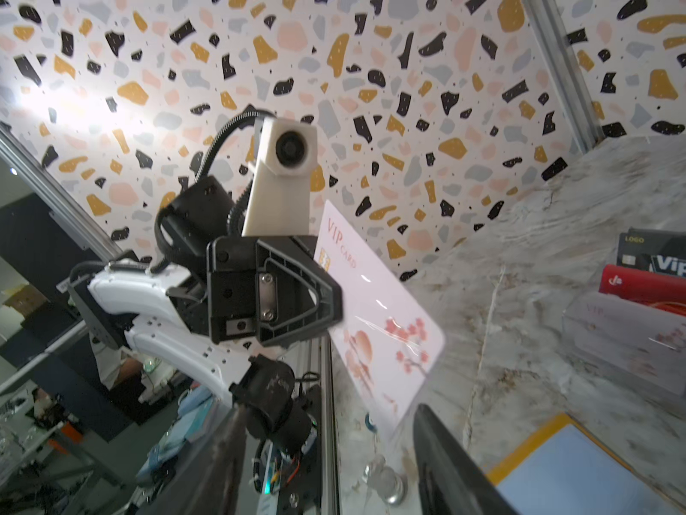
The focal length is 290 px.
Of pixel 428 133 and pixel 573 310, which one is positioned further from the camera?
pixel 428 133

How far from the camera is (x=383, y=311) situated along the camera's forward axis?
0.344ft

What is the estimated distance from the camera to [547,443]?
0.28 metres

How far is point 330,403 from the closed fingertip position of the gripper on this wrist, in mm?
459

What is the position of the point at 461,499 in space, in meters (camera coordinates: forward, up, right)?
(0.063, -0.048, 0.025)

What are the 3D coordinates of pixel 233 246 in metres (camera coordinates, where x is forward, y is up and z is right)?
(0.179, 0.007, -0.070)

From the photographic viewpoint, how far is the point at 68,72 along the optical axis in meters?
0.56

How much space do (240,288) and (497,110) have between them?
26.94 inches

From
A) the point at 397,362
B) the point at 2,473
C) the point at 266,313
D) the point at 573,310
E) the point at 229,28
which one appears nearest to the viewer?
the point at 397,362

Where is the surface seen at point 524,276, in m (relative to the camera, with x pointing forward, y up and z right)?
(0.461, -0.027, 0.279)

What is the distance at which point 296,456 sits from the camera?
0.44 m

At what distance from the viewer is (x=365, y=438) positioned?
407mm

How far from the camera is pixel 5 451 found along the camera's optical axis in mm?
2053

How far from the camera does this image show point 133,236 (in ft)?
2.19

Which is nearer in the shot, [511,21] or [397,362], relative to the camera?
[397,362]

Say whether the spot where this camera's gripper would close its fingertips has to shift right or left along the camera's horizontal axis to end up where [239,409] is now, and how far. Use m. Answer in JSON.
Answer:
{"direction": "left", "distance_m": 0.027}

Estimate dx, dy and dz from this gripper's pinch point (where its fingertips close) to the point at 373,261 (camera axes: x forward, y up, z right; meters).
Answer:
(0.016, 0.048, 0.017)

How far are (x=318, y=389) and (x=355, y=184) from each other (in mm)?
420

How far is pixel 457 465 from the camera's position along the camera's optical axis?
69mm

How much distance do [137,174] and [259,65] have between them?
0.36 metres

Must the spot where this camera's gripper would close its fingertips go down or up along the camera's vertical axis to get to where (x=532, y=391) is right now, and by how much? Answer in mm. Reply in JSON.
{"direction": "down", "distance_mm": 87}

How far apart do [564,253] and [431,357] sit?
47.4cm

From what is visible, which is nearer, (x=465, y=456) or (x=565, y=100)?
(x=465, y=456)

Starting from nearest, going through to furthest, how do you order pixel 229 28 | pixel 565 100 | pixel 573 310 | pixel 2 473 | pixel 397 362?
1. pixel 397 362
2. pixel 573 310
3. pixel 229 28
4. pixel 565 100
5. pixel 2 473

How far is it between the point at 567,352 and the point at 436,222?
415mm

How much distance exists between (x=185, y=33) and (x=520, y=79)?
2.306ft

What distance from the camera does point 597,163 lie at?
563 millimetres
